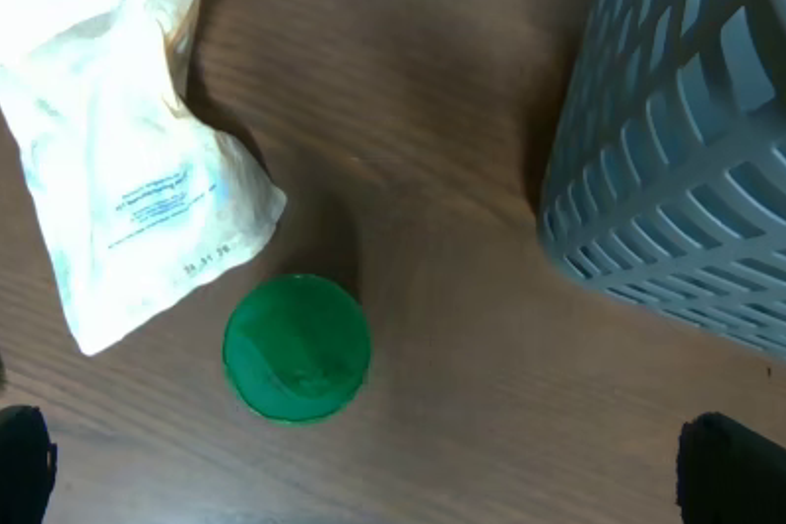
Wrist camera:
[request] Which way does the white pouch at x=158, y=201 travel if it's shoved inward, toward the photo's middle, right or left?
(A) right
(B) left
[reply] (A)
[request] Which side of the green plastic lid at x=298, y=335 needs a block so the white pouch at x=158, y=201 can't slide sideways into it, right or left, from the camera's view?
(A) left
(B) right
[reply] (A)
